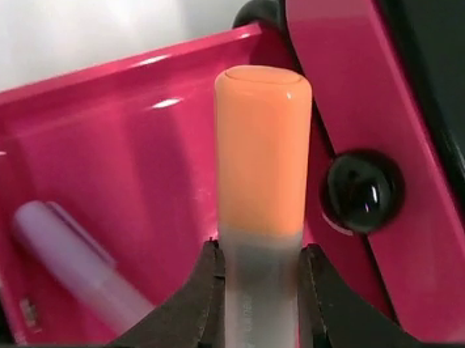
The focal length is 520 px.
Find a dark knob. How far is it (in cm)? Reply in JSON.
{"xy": [366, 189], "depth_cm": 16.8}
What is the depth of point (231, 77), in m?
0.12
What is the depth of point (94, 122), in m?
0.23
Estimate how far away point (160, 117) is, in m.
0.24
